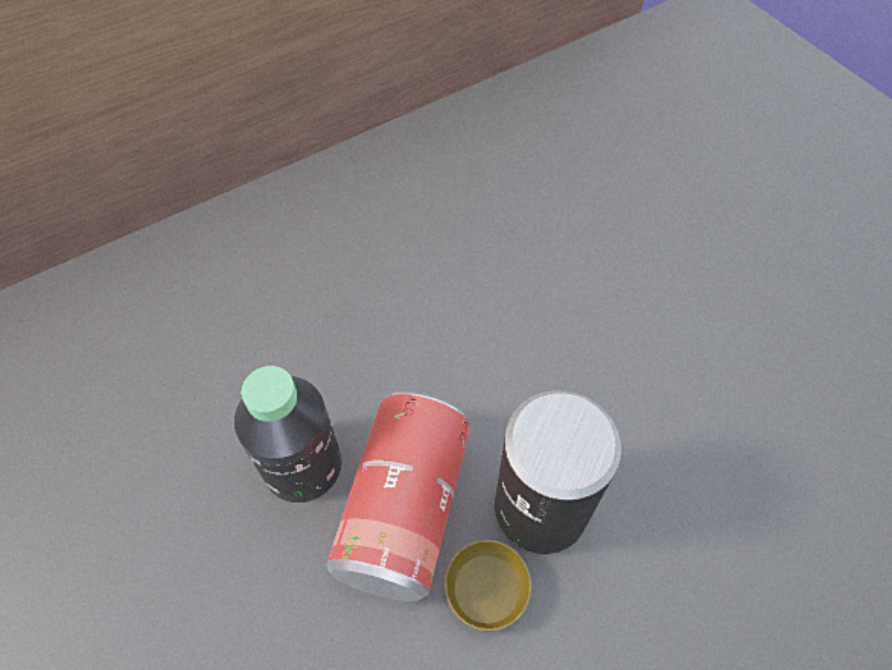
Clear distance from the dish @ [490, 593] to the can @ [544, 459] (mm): 7
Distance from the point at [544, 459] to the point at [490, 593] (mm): 129
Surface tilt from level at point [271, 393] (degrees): 0
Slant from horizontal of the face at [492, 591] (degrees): 0
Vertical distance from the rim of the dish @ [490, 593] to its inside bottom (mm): 13
